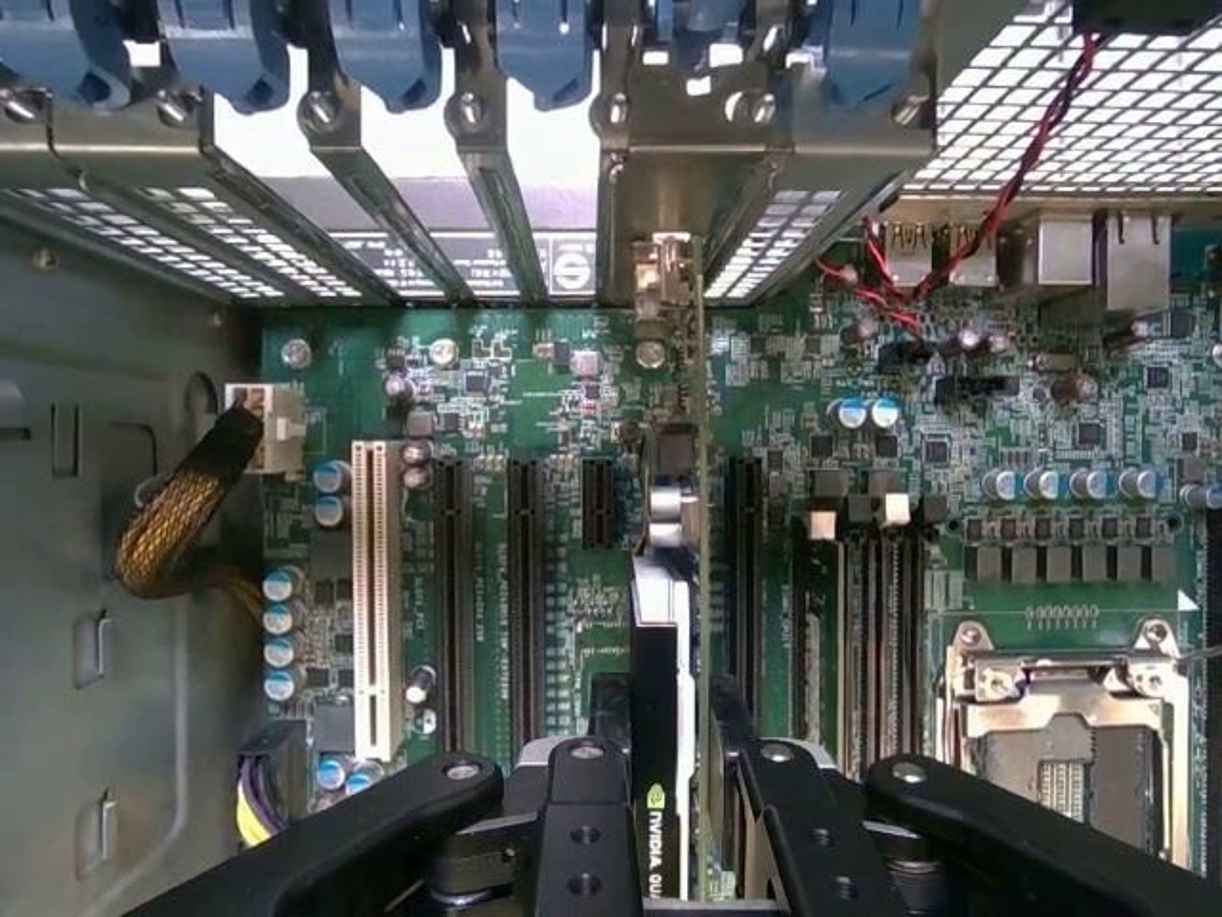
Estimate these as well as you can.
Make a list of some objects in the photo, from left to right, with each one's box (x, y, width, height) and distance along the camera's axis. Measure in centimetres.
1. blue plastic clip: [0, 0, 132, 109]; 9.0 cm
2. blue plastic clip: [158, 0, 132, 113]; 9.0 cm
3. white power connector: [225, 382, 82, 98]; 19.5 cm
4. blue capacitor: [262, 565, 44, 37]; 20.2 cm
5. green motherboard: [263, 283, 959, 586]; 21.6 cm
6. blue capacitor: [311, 460, 40, 35]; 20.4 cm
7. blue capacitor: [315, 757, 34, 34]; 20.5 cm
8. blue plastic clip: [328, 0, 113, 113]; 9.0 cm
9. white pci slot: [351, 441, 54, 321]; 20.0 cm
10. black expansion slot: [433, 458, 44, 293]; 20.9 cm
11. blue plastic clip: [496, 0, 98, 111]; 9.1 cm
12. black expansion slot: [506, 458, 40, 297]; 21.0 cm
13. black expansion slot: [580, 458, 39, 90]; 21.0 cm
14. black expansion slot: [724, 457, 40, 265]; 21.1 cm
15. black expansion slot: [790, 518, 31, 223]; 21.6 cm
16. blue plastic clip: [811, 0, 109, 109]; 9.2 cm

